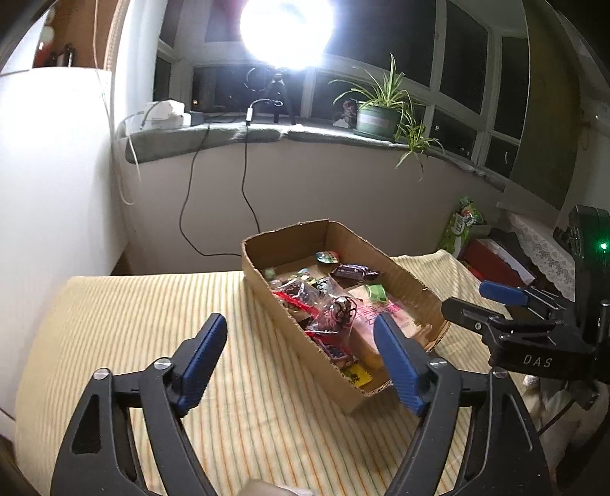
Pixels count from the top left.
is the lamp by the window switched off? no, it's on
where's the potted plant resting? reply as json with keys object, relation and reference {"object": "potted plant", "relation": "on", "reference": "windowsill"}
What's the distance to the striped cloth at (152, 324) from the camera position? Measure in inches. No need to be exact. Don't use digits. ten inches
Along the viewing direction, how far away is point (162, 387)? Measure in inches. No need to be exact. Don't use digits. two inches
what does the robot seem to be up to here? sorting or picking items from a box
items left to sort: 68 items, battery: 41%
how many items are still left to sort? 68 items
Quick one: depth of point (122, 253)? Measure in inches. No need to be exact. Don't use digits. twenty-three inches
